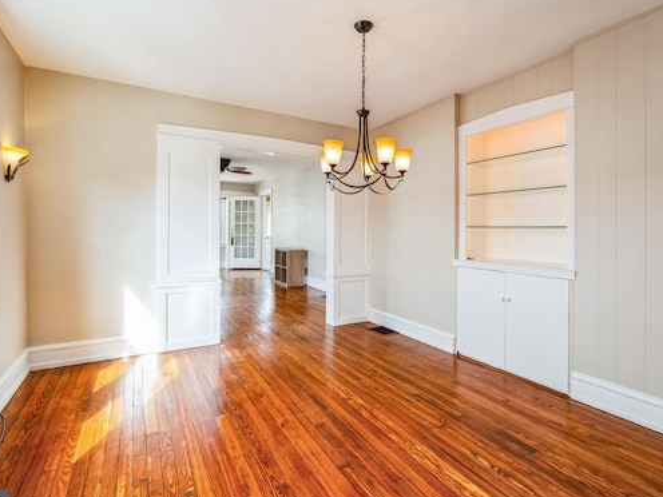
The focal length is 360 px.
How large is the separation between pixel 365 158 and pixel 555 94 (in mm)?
1772

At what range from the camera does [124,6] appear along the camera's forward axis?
2421 millimetres

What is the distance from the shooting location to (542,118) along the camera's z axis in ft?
10.6

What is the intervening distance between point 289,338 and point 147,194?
2312mm

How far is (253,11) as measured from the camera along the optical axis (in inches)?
95.8

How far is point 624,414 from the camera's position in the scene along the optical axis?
101 inches

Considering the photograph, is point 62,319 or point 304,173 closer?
point 62,319

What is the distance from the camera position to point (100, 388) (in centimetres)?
315

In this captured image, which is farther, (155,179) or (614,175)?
(155,179)

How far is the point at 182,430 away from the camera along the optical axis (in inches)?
97.6

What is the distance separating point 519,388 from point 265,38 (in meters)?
3.63

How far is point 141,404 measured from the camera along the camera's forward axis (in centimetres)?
286

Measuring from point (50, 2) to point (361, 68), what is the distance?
2.35 meters

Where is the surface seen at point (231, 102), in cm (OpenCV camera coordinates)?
(-116, -173, 416)

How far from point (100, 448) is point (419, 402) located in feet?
7.14

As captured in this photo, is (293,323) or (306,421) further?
(293,323)

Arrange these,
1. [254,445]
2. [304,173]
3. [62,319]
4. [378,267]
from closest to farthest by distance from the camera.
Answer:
[254,445] < [62,319] < [378,267] < [304,173]

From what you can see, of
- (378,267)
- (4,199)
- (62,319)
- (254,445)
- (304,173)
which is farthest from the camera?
(304,173)

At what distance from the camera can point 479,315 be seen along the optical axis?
368 cm

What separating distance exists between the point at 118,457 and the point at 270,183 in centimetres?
880

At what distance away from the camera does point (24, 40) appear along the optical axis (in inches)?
114

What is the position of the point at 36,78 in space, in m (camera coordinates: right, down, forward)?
(-2.76, -1.61, 3.38)

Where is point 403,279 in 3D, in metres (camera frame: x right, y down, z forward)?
(0.95, 0.41, 4.68)
